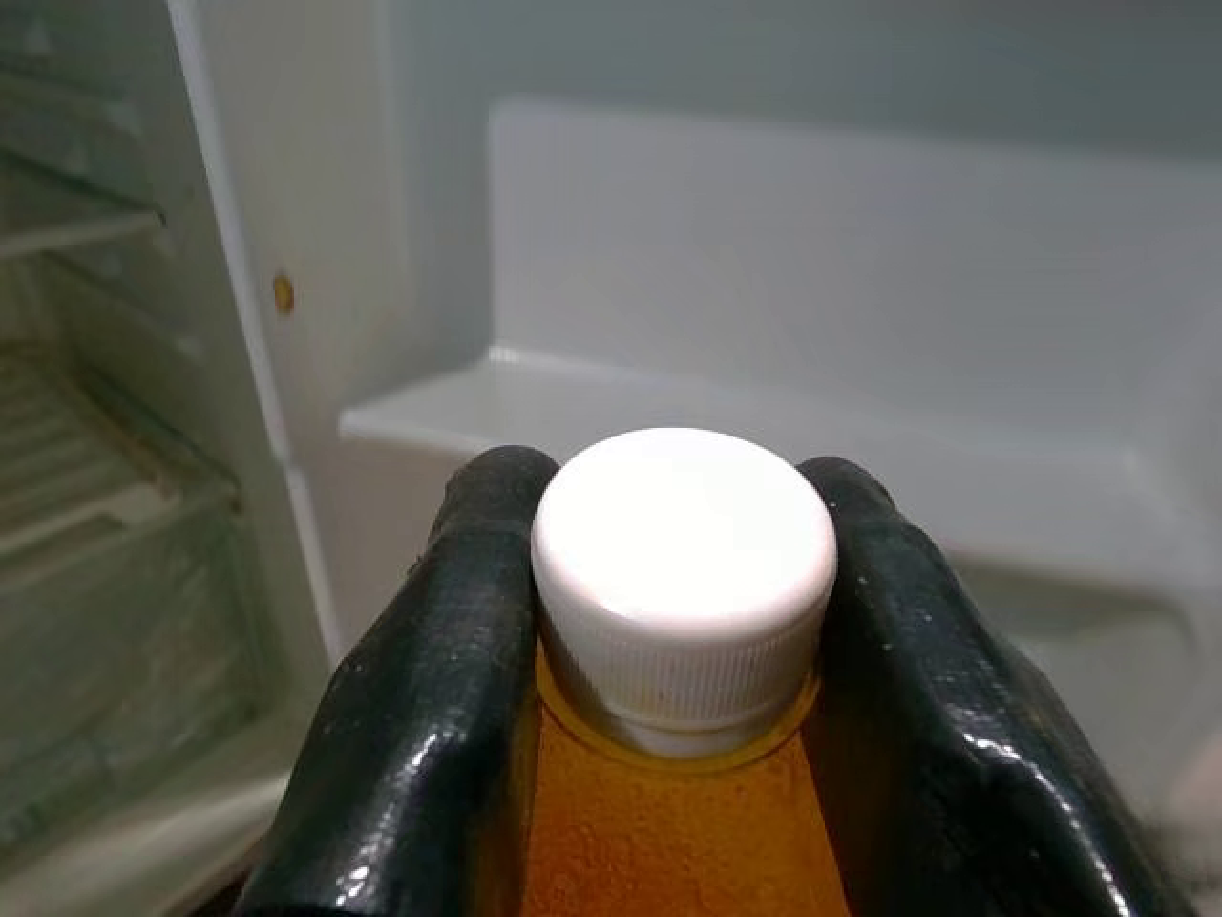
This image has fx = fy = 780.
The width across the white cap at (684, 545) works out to 2.5 cm.
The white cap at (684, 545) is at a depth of 7.0 cm.
